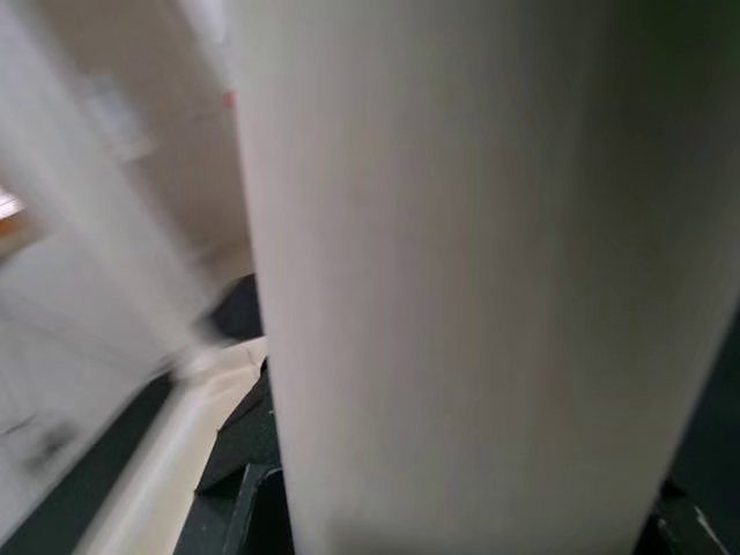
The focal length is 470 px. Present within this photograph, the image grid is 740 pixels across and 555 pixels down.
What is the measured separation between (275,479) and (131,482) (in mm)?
471

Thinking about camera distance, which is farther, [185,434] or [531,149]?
[185,434]

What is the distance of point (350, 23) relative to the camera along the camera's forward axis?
0.04m

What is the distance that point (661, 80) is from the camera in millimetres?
40

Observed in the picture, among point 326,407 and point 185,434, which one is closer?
point 326,407

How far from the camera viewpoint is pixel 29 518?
1.698 feet

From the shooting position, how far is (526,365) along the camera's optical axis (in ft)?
0.17

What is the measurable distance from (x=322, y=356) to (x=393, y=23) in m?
0.04

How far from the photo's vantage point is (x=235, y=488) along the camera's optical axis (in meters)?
0.06

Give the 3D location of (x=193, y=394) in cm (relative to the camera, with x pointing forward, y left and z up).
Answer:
(53.7, 20.5, -14.1)

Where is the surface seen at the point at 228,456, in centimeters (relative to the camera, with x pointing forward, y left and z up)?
(6.5, 2.0, -2.6)

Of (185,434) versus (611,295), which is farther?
(185,434)

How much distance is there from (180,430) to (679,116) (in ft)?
1.80

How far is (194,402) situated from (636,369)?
545 mm

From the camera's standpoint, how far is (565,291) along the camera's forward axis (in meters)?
0.05

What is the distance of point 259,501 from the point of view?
5.9 centimetres

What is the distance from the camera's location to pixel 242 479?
62mm
